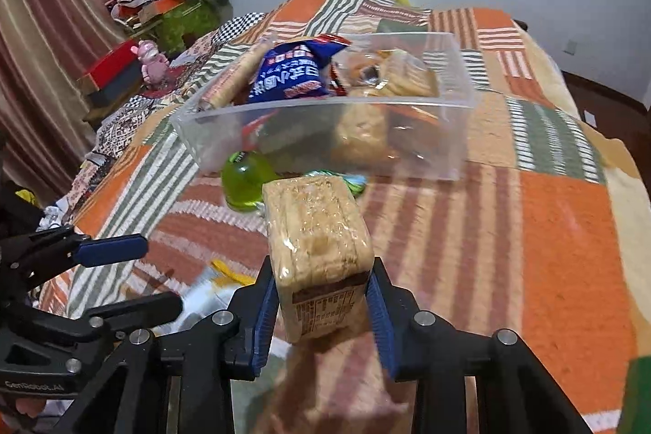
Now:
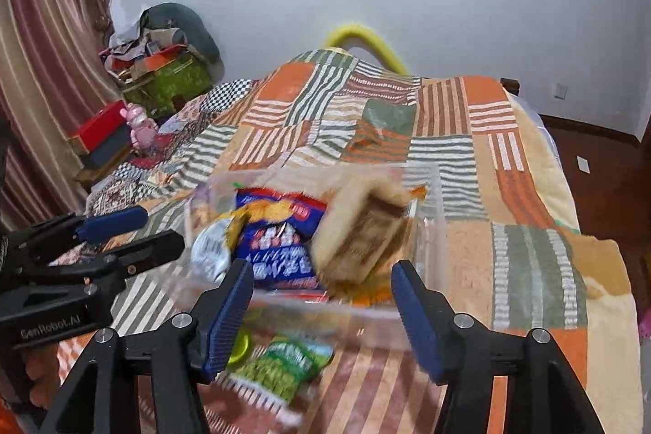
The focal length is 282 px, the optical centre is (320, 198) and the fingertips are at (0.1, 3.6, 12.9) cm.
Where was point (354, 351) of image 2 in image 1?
[387, 182]
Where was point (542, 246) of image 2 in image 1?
[554, 116]
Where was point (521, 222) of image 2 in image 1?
[533, 101]
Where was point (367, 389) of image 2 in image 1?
[403, 216]
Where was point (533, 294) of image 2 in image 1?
[551, 145]
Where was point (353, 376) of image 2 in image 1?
[388, 205]
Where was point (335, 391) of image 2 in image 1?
[370, 218]
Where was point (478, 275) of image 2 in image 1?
[498, 125]
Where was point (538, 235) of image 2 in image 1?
[549, 110]
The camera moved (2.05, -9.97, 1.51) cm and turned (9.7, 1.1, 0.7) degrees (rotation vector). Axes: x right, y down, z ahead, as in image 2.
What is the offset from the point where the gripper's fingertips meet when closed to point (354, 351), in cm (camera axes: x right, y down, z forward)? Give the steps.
Match in image 1: (387, 182)
Lens distortion: too large to triangulate
Estimated depth ≈ 20.0 cm
Right of the camera ≈ 2.8 cm
Down from the camera ≈ 12.3 cm
From the fingertips = (right, down, depth) - fingertips = (2.8, 12.3, 20.0) - (0.1, 3.6, 12.9) = (2.7, 8.7, 7.1) cm
Would the fingertips close on that exact spot? no
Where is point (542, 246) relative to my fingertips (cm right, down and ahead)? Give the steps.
Match in image 1: (554, 116)
Lens distortion: too large to triangulate
Estimated depth ≈ 21.0 cm
Right of the camera ≈ 21.9 cm
Down from the camera ≈ 4.7 cm
From the fingertips = (right, down, depth) - fingertips = (21.9, 4.7, 21.0) - (0.1, 3.6, 12.9) = (21.8, 1.1, 8.1) cm
Would the fingertips close on that exact spot? no
